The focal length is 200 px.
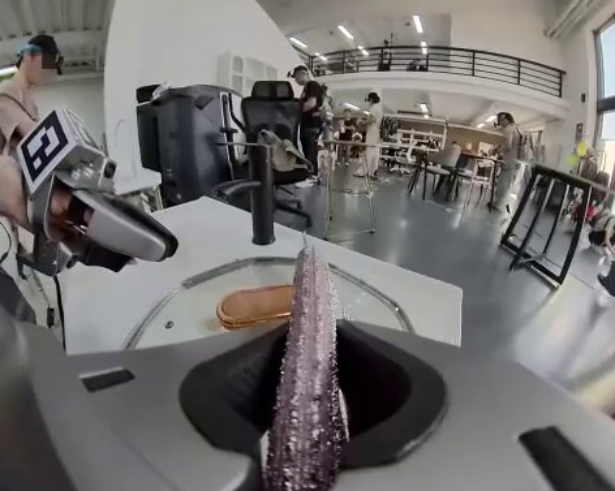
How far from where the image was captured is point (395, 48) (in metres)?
3.302

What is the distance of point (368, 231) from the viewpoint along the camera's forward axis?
1.546m

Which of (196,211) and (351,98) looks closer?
(196,211)

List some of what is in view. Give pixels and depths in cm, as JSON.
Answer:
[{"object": "knob", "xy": [256, 306], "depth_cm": 14.8}]

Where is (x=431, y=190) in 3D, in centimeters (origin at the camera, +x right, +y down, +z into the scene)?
(199.8, -84.0, 270.4)

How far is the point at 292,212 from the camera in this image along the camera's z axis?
161.1cm

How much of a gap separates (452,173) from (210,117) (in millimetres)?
2899

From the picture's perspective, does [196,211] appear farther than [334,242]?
No

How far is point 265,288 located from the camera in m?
0.166

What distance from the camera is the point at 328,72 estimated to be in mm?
4118

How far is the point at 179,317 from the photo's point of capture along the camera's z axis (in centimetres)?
21.0

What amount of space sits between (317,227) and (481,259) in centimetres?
130.6

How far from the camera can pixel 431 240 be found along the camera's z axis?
1433mm

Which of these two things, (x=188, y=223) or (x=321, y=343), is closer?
(x=321, y=343)

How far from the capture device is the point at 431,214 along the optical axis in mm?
1927

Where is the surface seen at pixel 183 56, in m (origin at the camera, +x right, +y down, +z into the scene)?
(-1.553, -2.166, 1.488)

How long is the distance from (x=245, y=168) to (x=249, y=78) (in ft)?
6.935

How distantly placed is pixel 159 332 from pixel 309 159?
1.450 meters
